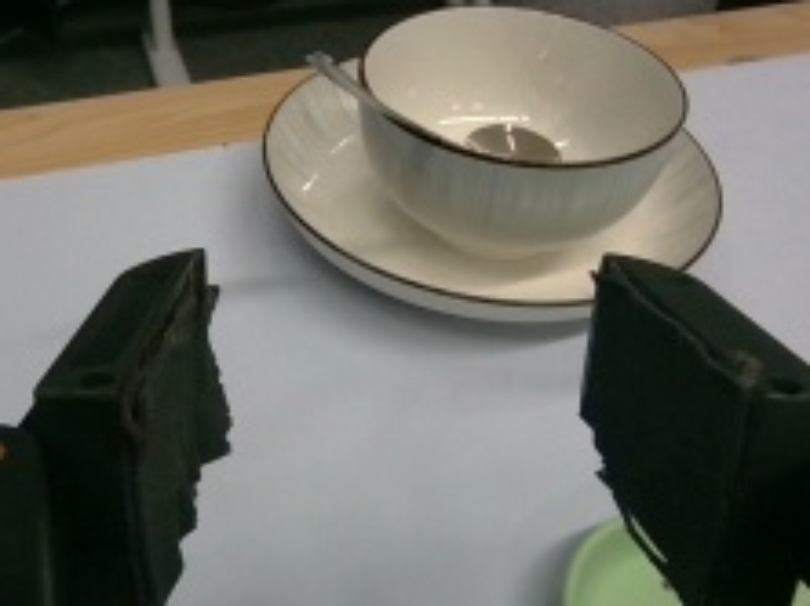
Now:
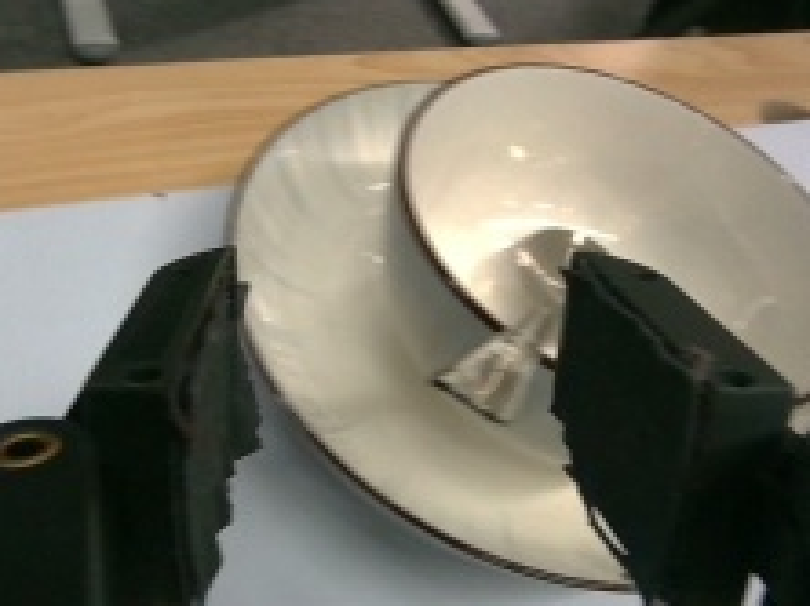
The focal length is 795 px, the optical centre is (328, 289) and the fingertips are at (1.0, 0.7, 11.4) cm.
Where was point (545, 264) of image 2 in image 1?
[493, 149]
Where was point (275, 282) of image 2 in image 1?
[304, 181]
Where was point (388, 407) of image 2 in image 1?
[397, 246]
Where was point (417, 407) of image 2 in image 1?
[416, 247]
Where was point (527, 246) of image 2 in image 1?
[475, 138]
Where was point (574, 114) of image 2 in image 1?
[500, 39]
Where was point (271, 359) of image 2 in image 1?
[306, 226]
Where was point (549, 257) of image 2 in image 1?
[493, 144]
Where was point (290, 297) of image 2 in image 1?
[315, 190]
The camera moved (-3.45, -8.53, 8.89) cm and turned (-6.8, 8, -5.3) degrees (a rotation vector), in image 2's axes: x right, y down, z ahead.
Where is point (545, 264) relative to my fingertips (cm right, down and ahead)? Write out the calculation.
In image 1: (493, 149)
Lens distortion: small
Without the rotation = (493, 149) rotated by (6.8, -8, 5.3) degrees = (399, 64)
Disparity in y = 64 - 264 = -200 px
Pixels from centre = 64 - 289 = -225 px
Depth = (focal length * move down - pixels from centre * move ahead) / disparity = (795 * (-8.53) - (-225) * 8.89) / (-200) = (-6781.35 - (-2000.25)) / (-200) = -4781.1 / (-200) = 23.9 cm
Right of the camera = (x - centre x) * depth / focal length = (545 - 328) * 23.9 / 795 = 6.5 cm
Down from the camera = (y - centre y) * depth / focal length = (264 - 289) * 23.9 / 795 = -0.8 cm
Offset = (right, down, depth) - fingertips = (6.5, -0.8, 23.9) - (1.0, 0.7, 11.4) = (5.5, -1.5, 12.5) cm
Is that point where the fingertips would close? no
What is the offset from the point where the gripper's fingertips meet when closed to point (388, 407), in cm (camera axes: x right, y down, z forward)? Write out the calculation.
In image 1: (397, 246)
Lens distortion: small
Without the rotation = (397, 246) rotated by (6.8, -8, 5.3) degrees = (294, 152)
Disparity in y = 152 - 407 = -255 px
Pixels from centre = 152 - 289 = -137 px
Depth = (focal length * move down - pixels from centre * move ahead) / disparity = (795 * (-8.53) - (-137) * 8.89) / (-255) = (-6781.35 - (-1217.93)) / (-255) = -5563.42 / (-255) = 21.8 cm
Right of the camera = (x - centre x) * depth / focal length = (388 - 328) * 21.8 / 795 = 1.6 cm
Down from the camera = (y - centre y) * depth / focal length = (407 - 289) * 21.8 / 795 = 3.2 cm
Offset = (right, down, depth) - fingertips = (1.6, 3.2, 21.8) - (1.0, 0.7, 11.4) = (0.6, 2.5, 10.4) cm
Is that point where the fingertips would close? no
